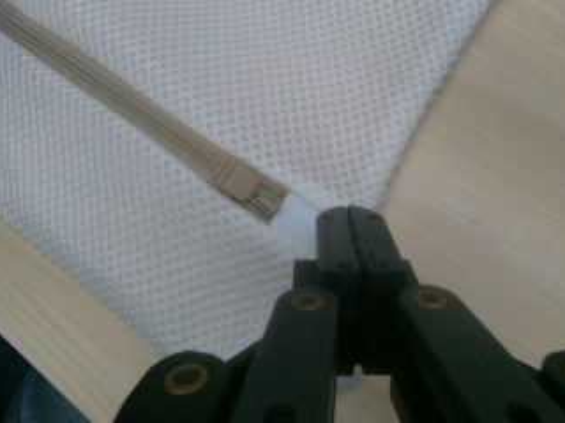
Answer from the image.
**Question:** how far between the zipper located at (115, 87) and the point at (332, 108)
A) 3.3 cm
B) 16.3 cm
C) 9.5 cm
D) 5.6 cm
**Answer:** C

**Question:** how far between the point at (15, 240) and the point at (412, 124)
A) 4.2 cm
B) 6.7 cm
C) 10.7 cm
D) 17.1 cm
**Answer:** D

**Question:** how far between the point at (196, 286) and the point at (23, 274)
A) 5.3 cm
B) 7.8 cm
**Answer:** B

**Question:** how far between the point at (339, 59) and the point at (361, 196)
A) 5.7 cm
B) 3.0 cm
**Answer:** A

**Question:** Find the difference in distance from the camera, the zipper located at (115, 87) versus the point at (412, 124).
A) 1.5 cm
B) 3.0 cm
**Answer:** B

